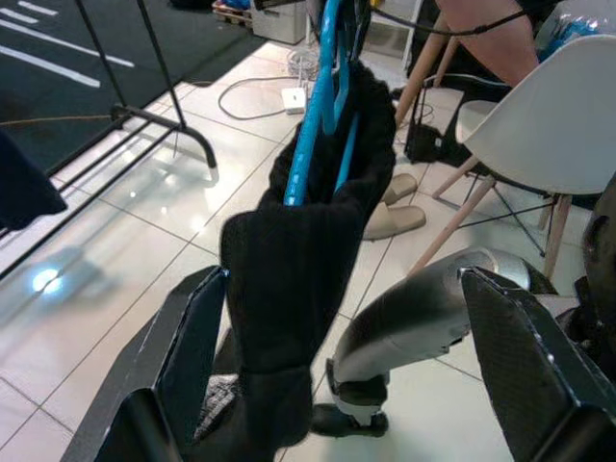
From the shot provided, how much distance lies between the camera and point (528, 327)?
0.079 m

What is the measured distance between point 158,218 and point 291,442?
1.174 m

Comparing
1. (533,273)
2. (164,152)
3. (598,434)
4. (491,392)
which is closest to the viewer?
(598,434)

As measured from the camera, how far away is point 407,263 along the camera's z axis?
1.224m

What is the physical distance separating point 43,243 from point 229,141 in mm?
682

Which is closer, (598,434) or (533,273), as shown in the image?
(598,434)

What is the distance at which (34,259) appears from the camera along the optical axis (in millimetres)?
1129

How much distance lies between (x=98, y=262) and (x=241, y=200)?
1.466 feet

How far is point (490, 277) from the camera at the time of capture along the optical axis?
0.098m

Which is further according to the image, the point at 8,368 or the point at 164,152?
the point at 164,152

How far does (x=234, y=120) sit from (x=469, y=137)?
3.308 feet

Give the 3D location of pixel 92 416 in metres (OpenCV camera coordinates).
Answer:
(-0.039, 0.033, 0.068)

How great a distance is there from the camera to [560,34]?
1.237 metres

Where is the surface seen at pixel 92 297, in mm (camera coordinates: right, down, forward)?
(-590, 190, 1040)

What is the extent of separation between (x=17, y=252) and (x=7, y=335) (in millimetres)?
281

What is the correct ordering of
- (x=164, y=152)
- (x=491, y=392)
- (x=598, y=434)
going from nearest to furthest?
1. (x=598, y=434)
2. (x=491, y=392)
3. (x=164, y=152)

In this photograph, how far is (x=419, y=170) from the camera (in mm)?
1490

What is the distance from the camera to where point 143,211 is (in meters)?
1.237

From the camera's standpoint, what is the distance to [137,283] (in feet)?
3.493

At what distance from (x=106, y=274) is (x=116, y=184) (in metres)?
0.371

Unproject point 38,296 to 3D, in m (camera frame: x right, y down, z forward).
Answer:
(-0.739, 0.190, 1.046)

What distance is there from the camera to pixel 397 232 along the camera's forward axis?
1279 millimetres
